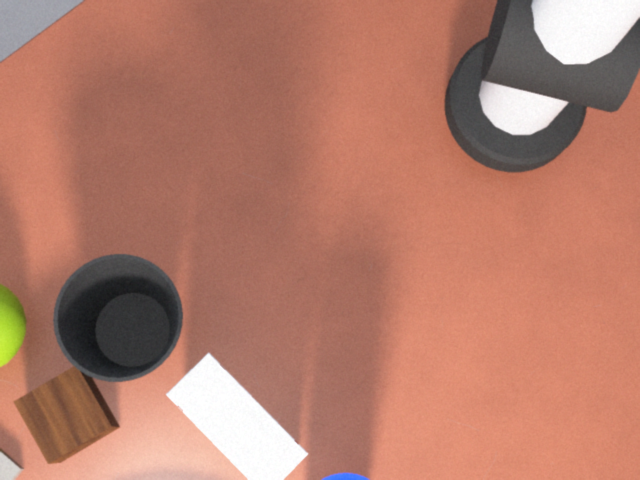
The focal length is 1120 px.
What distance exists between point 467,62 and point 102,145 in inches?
11.97

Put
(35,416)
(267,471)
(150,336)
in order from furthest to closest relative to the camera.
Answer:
(150,336)
(35,416)
(267,471)

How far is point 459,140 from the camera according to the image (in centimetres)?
91.8

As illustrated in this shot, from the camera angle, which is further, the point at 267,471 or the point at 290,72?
the point at 290,72

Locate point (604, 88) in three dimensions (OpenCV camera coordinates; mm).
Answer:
(189, -100, 746)

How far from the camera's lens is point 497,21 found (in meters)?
0.775

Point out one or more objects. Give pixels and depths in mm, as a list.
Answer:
- block (66,415): 826 mm

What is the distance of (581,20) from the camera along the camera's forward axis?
0.681 m

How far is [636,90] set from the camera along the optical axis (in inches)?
37.31

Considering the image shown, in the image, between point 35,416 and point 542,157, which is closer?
point 35,416

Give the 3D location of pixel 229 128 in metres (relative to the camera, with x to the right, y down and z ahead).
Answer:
(-0.074, -0.092, 0.924)

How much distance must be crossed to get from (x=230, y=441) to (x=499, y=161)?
1.110 feet

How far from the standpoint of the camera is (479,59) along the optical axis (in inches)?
35.78

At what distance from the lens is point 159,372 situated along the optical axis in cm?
88.7

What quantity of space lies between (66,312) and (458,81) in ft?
1.172

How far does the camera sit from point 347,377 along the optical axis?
0.893 meters

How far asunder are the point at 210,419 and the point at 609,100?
1.110 ft

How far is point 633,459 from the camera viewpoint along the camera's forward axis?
2.930ft
